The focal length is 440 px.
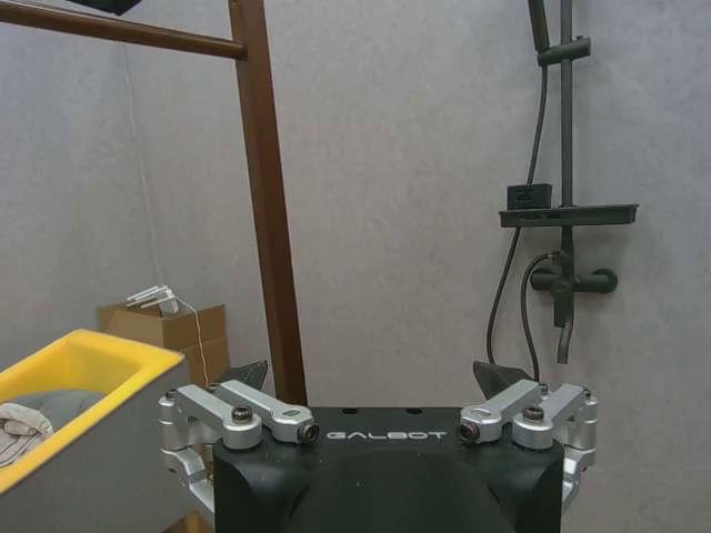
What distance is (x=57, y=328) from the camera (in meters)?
1.995

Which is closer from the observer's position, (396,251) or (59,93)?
(396,251)

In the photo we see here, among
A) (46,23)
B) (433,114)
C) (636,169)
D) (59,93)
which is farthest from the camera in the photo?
(59,93)

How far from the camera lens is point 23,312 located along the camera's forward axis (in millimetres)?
1893

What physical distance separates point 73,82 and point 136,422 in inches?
64.84

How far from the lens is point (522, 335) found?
3.940 ft

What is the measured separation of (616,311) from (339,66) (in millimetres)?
1097

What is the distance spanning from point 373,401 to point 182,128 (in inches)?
58.92

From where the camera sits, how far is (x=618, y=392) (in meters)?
1.080

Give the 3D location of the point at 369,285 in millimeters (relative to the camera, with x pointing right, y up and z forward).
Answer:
(64, -57, 1496)

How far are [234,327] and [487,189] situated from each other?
1.309 m

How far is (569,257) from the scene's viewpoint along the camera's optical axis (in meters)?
1.037

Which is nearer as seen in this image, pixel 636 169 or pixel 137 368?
pixel 636 169

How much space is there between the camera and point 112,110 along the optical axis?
215.6 centimetres

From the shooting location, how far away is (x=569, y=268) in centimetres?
103.8

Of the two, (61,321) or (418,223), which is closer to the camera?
(418,223)

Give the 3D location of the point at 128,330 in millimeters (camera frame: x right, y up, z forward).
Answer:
(-1039, -285, 2022)

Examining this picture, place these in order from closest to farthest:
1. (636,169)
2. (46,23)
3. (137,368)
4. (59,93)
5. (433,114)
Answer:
(46,23)
(636,169)
(433,114)
(137,368)
(59,93)

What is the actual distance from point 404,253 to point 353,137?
0.423 m

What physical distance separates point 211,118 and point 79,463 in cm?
138.9

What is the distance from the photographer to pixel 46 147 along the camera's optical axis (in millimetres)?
1938

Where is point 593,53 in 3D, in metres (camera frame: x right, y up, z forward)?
(0.561, 0.498, 0.997)

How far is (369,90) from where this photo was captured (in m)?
1.373
